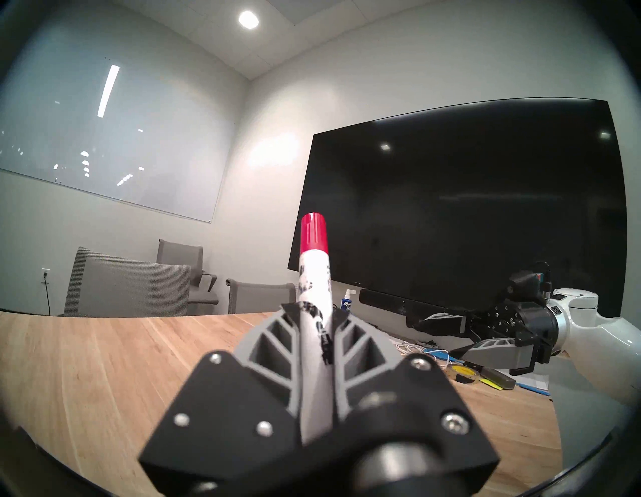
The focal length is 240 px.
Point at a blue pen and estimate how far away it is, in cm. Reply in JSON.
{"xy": [532, 389], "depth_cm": 65.1}
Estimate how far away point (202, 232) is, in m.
2.542
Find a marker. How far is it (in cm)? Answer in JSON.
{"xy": [314, 280], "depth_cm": 13.2}
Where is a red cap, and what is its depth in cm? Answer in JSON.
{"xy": [312, 218], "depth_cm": 17.0}
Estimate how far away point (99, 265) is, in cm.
78.5
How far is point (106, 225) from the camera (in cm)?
185.2
